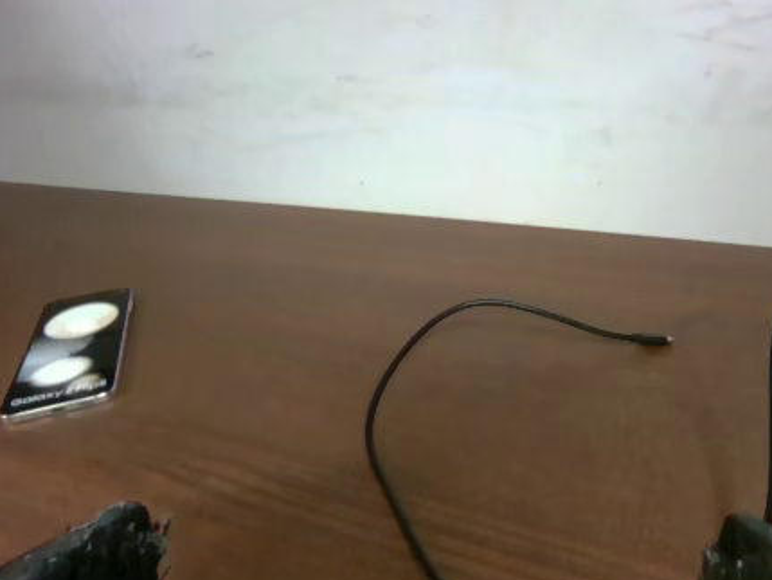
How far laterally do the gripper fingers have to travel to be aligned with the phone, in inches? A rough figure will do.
left: 11
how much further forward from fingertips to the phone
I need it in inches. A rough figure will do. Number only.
12
